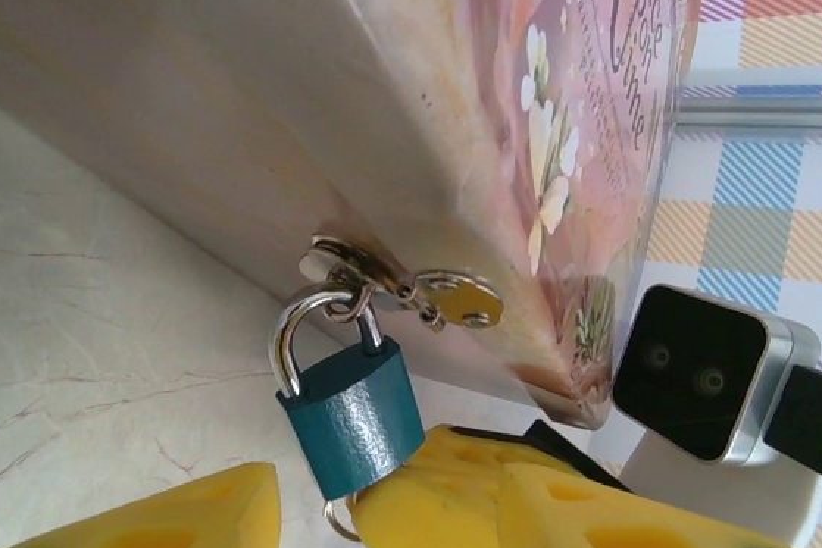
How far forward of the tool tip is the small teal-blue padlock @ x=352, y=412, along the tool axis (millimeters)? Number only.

17

